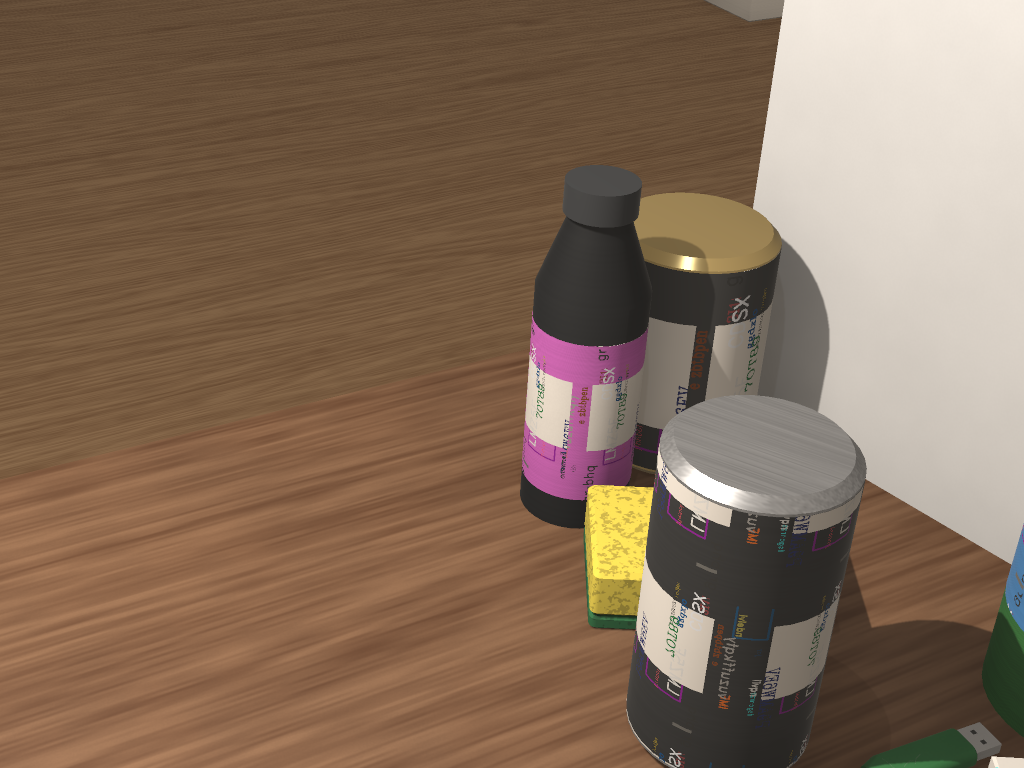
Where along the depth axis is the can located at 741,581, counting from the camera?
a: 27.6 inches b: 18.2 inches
b
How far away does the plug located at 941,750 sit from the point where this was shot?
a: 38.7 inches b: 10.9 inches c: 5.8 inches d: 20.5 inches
d
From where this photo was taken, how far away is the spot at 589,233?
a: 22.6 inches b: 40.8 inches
a
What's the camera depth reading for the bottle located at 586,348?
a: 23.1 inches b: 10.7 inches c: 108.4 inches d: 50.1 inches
a
